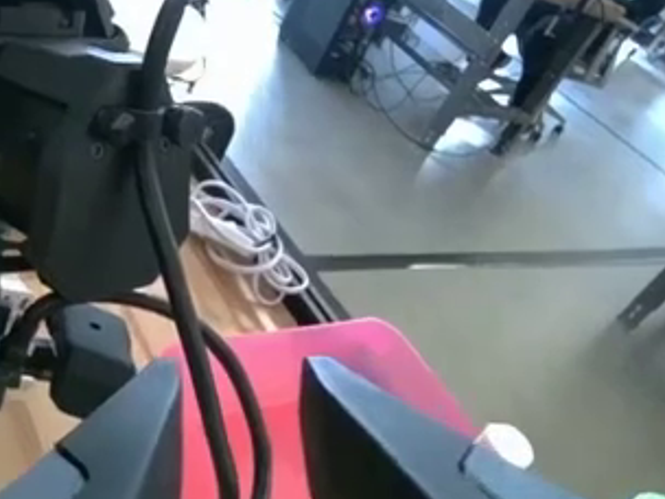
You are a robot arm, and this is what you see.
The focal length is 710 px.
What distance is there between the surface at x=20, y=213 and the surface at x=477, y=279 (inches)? 102.8 in
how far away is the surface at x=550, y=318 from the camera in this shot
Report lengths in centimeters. 277.2 cm
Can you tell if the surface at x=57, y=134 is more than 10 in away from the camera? Nope
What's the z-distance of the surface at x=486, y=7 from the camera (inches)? 140.3 in
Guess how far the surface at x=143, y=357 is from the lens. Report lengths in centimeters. 44.7 cm
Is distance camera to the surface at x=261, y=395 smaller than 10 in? Nope
